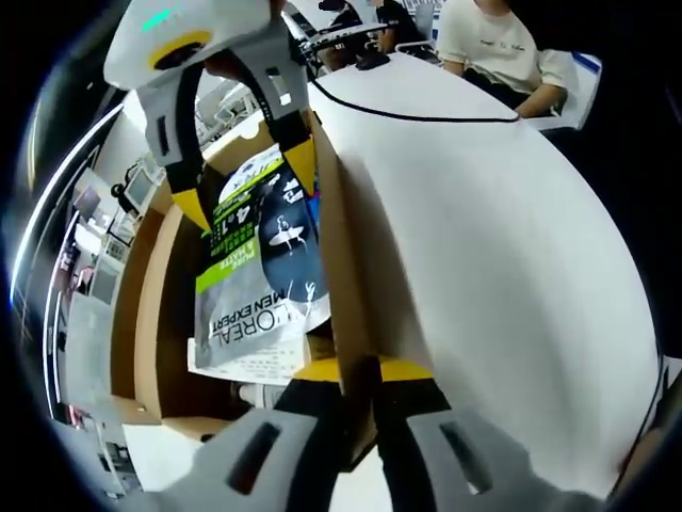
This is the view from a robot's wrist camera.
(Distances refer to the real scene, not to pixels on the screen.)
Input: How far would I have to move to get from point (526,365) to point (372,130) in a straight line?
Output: 0.32 meters or so.
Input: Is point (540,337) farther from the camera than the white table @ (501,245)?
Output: no
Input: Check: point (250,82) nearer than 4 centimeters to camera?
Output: no
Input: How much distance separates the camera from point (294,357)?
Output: About 0.10 meters from the camera.
